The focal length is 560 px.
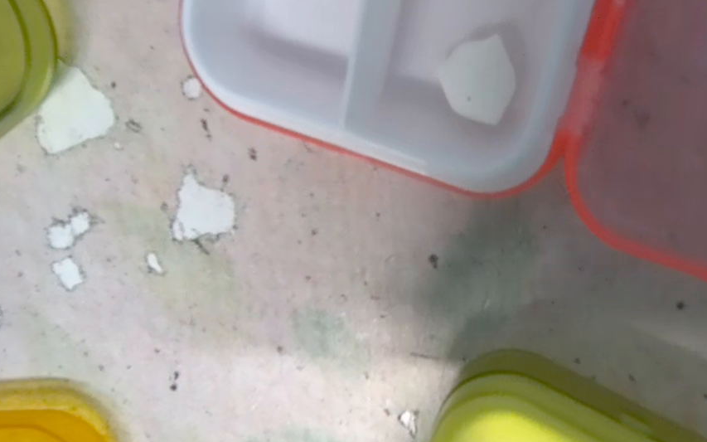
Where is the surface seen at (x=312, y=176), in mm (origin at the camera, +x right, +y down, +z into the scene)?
(-7, -9, 121)

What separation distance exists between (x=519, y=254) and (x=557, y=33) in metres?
0.04

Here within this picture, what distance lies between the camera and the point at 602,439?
3.76 inches

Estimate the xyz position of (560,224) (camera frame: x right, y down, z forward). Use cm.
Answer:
(4.1, 0.1, 10.3)

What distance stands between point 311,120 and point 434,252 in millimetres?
37

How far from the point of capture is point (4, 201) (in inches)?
6.07

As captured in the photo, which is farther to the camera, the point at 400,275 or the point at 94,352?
the point at 94,352

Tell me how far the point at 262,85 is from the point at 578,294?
7.0 cm

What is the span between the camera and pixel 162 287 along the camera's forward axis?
0.14m

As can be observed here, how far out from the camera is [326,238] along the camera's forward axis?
12.4cm

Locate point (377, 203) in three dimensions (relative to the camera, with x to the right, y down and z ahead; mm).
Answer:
(6, -3, 117)

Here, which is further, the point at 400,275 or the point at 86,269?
the point at 86,269

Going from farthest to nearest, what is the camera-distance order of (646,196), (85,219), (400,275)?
(85,219) > (400,275) > (646,196)

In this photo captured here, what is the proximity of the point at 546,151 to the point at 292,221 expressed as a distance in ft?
0.19

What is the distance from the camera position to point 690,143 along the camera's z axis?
90 mm

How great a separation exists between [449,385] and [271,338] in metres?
0.04

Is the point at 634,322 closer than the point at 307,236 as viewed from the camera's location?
Yes

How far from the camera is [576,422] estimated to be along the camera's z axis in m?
0.10

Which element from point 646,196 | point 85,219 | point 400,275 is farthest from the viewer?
point 85,219

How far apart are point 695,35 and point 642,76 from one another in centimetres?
1.1

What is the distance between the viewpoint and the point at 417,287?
120mm

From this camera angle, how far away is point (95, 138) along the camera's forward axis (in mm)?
139

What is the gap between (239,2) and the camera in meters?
0.11
